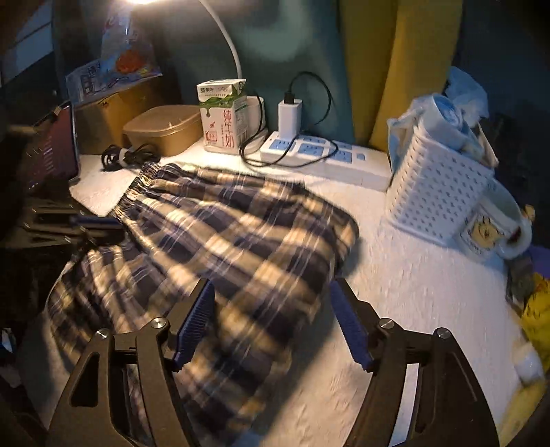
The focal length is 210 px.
- Estimate the true distance between pixel (263, 163) and the milk carton near (223, 120). No need to be exact. Tell me briefly.
- Close to 9 cm.
- So is the milk carton near (223, 120) further from the camera than 60 cm, would you say? Answer yes or no.
- No
- So how far away from us is the plaid pants near (223, 248) in this picture? No need to be exact. Answer in a sentence.
- The depth is 15 cm.
- Which is the closer of the two, the power strip near (320, 155) or pixel (143, 252)? Tell me briefly.
- Pixel (143, 252).
- How far does pixel (394, 300) lie from the point of view of this shot? No need to be exact. Tell me briefly.
- Roughly 16 cm.
- Need the farther of pixel (383, 302) and pixel (362, 266) from the camera. Answer in a sentence.
- I'd go with pixel (362, 266).
- Looking at this photo, what's the depth of pixel (351, 374)? No need to be exact. Tell me briefly.
- 12 cm.
- How far away from the viewer does pixel (263, 163) sit? No need to be exact. Answer in a sentence.
- It's 29 cm away.
